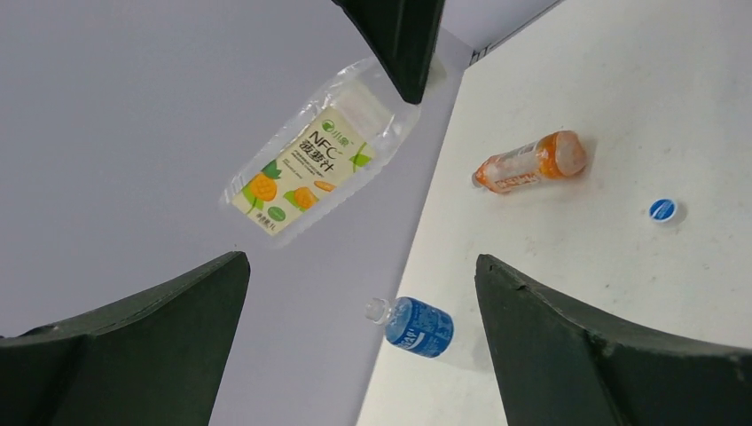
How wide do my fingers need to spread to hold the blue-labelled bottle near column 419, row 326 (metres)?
roughly 0.061 metres
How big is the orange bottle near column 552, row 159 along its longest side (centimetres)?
roughly 18.0 centimetres
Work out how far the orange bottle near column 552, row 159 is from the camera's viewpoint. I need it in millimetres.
roughly 524 millimetres
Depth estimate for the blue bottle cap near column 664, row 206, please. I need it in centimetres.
roughly 40.5 centimetres
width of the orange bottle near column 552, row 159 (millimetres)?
roughly 57 millimetres
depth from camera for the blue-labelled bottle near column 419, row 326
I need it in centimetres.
roughly 47.5 centimetres
